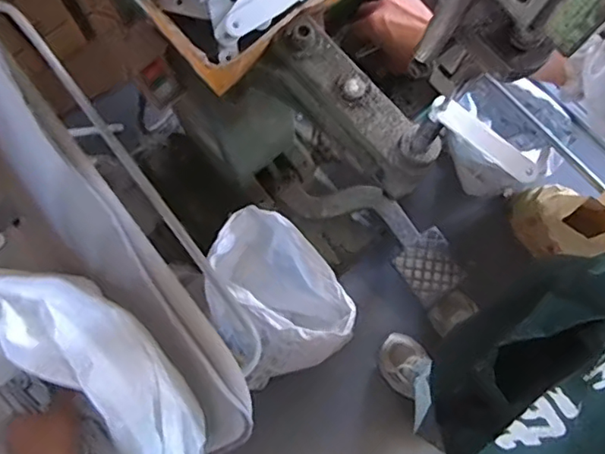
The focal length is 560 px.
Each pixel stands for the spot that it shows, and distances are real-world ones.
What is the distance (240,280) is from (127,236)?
74.7 cm

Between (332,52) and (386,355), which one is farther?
(386,355)

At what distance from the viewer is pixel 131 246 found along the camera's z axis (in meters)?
0.522

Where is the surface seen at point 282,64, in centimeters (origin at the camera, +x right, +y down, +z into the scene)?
(-1.9, -15.1, 52.4)

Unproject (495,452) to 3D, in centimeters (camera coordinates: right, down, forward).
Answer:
(11.0, 12.9, 32.0)

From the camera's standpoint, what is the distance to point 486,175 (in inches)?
53.73

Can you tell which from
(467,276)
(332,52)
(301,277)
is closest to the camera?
(332,52)

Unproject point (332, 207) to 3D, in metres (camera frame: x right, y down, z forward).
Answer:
(0.067, -0.043, 1.233)

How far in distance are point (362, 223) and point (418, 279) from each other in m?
0.183

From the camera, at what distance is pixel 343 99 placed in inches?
18.99

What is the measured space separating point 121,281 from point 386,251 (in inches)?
32.60

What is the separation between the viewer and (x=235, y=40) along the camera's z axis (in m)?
0.463

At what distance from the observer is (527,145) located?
1.305 meters

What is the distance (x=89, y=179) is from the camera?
0.537 metres

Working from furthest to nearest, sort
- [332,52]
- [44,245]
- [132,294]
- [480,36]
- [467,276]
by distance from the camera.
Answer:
1. [467,276]
2. [44,245]
3. [132,294]
4. [332,52]
5. [480,36]

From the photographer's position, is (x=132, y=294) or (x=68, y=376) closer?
(x=68, y=376)

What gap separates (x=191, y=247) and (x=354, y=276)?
0.663 meters

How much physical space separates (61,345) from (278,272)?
2.682 feet

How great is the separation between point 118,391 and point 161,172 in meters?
0.963

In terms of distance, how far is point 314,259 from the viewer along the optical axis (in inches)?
45.64

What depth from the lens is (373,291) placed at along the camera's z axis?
1354mm

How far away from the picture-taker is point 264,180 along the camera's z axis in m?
1.194
